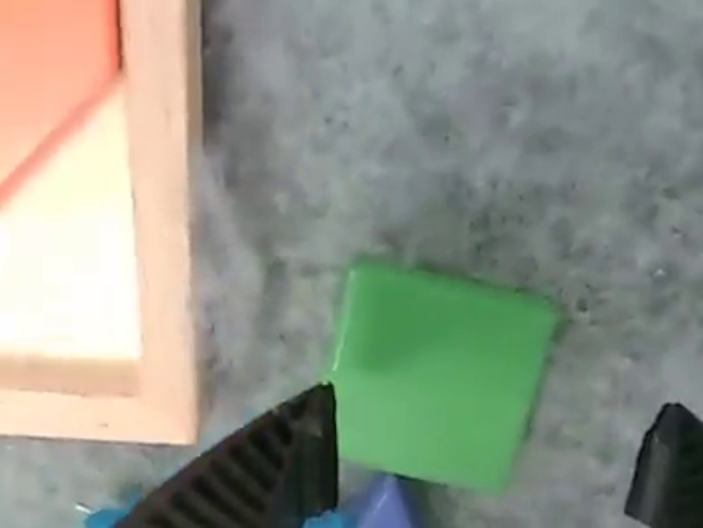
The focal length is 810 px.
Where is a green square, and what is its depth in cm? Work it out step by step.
Position in the image: (440, 355)
Opposite edges: (333, 357), (533, 397)
Span in pixels = sqrt((533 - 333)^2 + (397 - 357)^2) = 204 px
Physical span: about 3.4 cm
Depth = focal length * physical span / span in pixels = 810 * 3.4 / 204 = 13.5 cm
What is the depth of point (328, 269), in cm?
13.9
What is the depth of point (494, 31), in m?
0.124
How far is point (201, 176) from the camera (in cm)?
13.1
